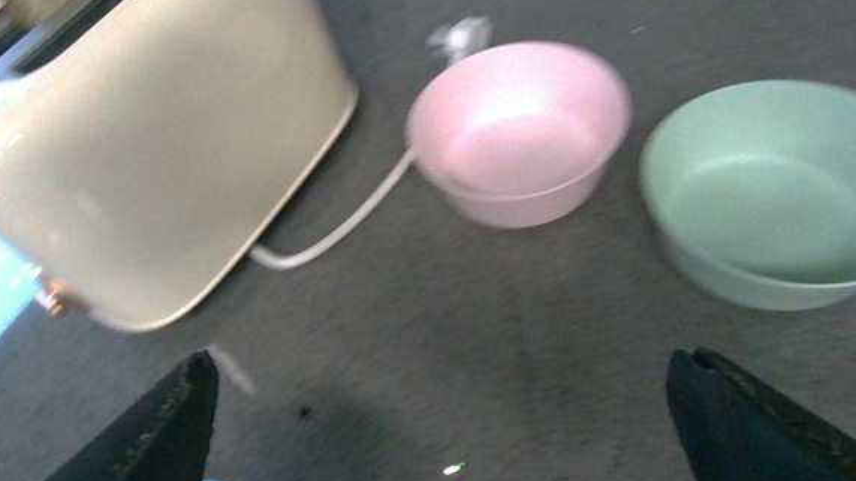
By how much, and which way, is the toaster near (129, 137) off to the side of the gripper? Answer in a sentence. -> With respect to the gripper tips, the lateral displacement of the toaster near (129, 137) is 5.0 inches left.
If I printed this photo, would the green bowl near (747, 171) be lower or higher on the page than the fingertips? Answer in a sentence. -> The green bowl near (747, 171) is higher in the photo.
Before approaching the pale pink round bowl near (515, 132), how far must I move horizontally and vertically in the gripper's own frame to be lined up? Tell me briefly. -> Move the gripper 3.0 inches right and 2.5 inches down.
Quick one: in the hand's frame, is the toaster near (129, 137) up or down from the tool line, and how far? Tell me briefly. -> Go 1.3 inches down.
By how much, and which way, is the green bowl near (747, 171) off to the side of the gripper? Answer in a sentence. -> With respect to the gripper tips, the lateral displacement of the green bowl near (747, 171) is 7.4 inches right.
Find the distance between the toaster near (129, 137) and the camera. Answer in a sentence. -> Along the camera's viewing axis, the toaster near (129, 137) is 11.1 inches out.
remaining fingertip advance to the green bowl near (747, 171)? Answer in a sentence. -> The approach depth from the fingertips to the green bowl near (747, 171) is about 8.4 inches.
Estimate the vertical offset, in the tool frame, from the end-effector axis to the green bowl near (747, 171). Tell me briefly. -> Go 2.4 inches down.
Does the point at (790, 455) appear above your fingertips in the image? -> No.
